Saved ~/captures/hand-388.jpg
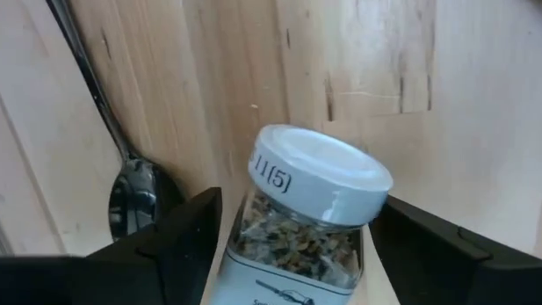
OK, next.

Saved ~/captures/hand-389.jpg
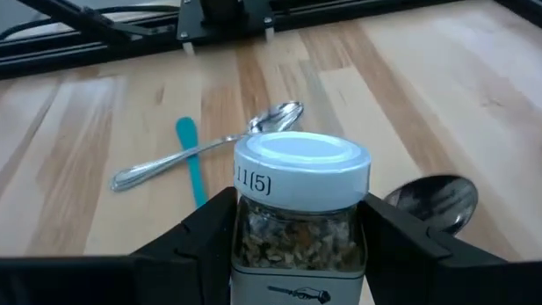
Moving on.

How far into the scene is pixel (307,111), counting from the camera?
~28.4 cm
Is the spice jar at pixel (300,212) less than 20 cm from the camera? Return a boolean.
true
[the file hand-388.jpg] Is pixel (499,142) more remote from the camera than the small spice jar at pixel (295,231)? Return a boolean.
true
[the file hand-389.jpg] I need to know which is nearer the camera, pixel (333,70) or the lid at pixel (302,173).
the lid at pixel (302,173)
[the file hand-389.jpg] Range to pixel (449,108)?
~26.7 cm
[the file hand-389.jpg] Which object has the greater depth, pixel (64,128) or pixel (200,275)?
pixel (64,128)
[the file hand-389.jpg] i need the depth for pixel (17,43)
~38.8 cm
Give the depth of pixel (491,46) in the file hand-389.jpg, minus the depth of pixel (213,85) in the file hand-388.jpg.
21.0 cm
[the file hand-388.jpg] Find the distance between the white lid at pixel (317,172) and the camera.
~7.8 cm
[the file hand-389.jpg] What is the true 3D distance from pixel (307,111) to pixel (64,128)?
~25.9 cm
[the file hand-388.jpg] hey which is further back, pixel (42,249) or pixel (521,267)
pixel (42,249)
